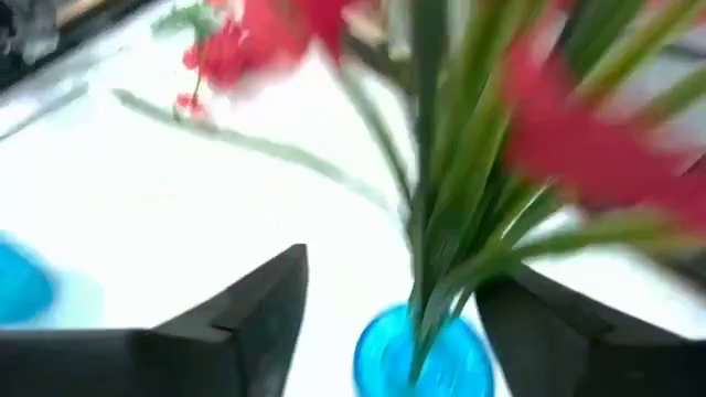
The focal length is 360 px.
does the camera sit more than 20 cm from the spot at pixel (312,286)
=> Yes
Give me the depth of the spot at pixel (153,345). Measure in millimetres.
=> About 38 mm
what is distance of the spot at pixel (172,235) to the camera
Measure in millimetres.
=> About 351 mm
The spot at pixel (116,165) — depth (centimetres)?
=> About 41.9 cm
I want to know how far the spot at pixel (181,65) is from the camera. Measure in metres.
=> About 0.497 m
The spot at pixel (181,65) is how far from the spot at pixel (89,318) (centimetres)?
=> About 34.6 cm
